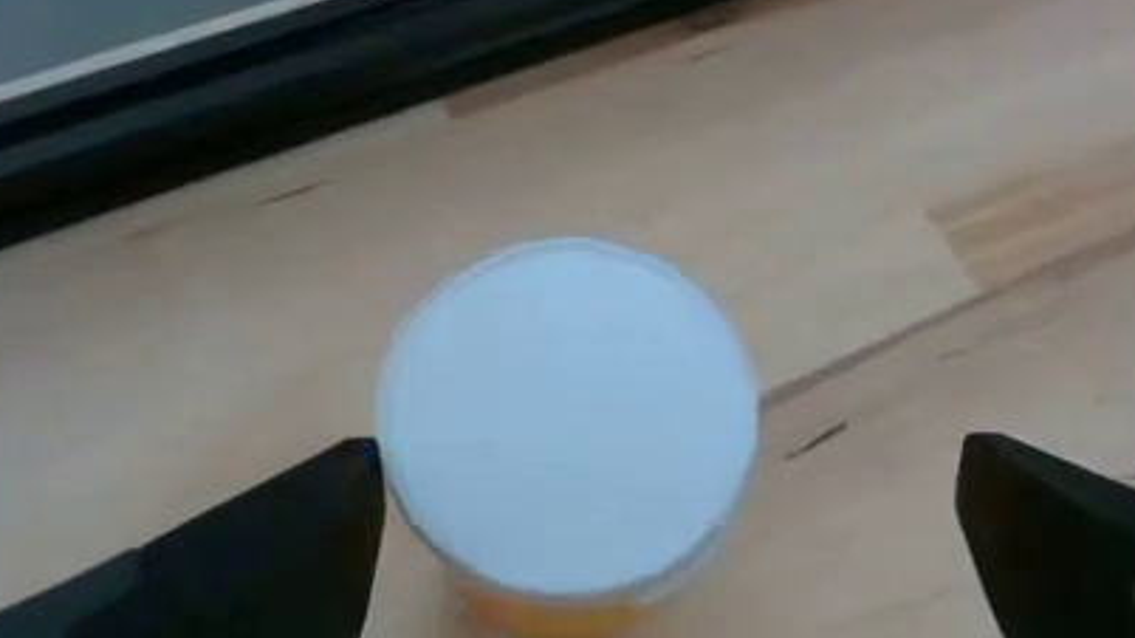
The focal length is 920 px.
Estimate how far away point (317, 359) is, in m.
0.18
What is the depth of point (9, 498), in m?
0.17
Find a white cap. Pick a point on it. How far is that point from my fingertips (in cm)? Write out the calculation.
Where the fingertips would meet: at (682, 479), depth ≈ 11.0 cm
White cap: at (568, 438), depth ≈ 10.6 cm
Forward = object depth − fingertip depth = 10.6 − 11.0 = -0.4 cm
Right of the fingertips ≈ -1.3 cm
Down from the fingertips ≈ -0.5 cm
Straight-line distance = √(forward² + right² + down²) = √((-0.4)² + (-1.3)² + (-0.5)²) = 1.4 cm
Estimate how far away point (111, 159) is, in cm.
19.2
